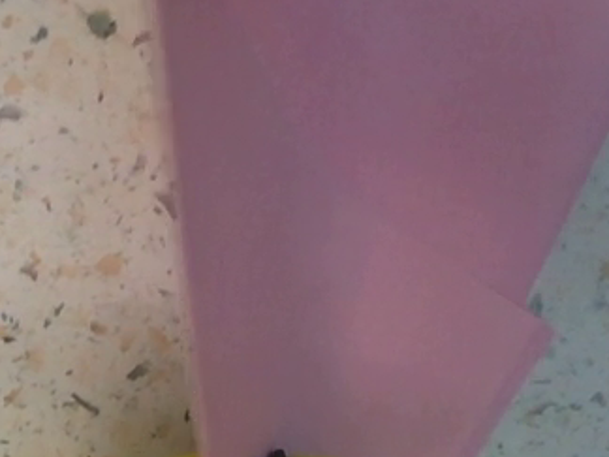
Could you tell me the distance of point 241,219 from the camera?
0.096 metres

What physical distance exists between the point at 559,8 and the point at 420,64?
0.024 m

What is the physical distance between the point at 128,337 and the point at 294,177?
0.099 feet

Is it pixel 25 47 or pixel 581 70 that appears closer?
pixel 25 47

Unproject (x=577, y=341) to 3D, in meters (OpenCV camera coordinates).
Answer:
(0.041, 0.017, 0.113)

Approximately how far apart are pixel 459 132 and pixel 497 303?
0.083 ft

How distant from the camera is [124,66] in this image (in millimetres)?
93

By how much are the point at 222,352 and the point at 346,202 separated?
0.026 metres

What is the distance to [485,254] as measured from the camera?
0.353 ft

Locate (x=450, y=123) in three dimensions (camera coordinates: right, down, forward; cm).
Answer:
(2.0, -1.5, 10.5)

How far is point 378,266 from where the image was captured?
0.336ft

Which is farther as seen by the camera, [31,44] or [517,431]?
[517,431]

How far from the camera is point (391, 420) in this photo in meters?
0.104

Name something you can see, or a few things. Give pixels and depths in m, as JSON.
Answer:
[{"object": "paper plane", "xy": [429, 78], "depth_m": 0.103}]

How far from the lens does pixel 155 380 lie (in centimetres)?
9.6

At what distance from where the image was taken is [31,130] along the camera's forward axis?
90mm

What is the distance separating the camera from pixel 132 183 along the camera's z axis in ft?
0.308
